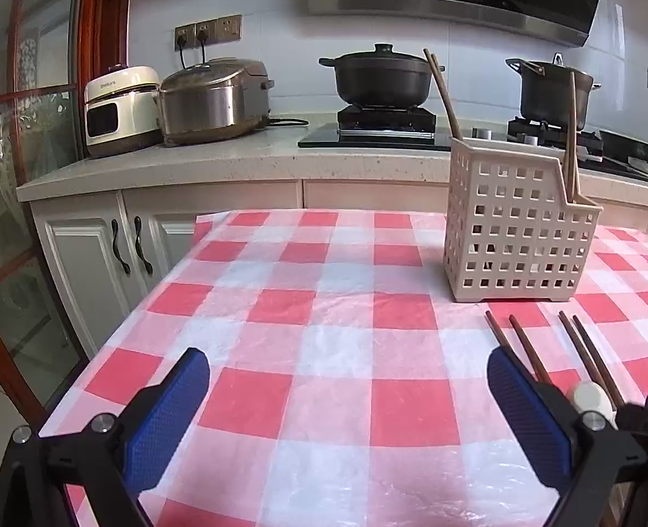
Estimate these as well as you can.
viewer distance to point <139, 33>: 36 inches
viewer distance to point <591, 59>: 30 inches
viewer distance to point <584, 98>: 23 inches
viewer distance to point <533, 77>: 24 inches
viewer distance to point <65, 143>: 39 inches
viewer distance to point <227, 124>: 29 inches
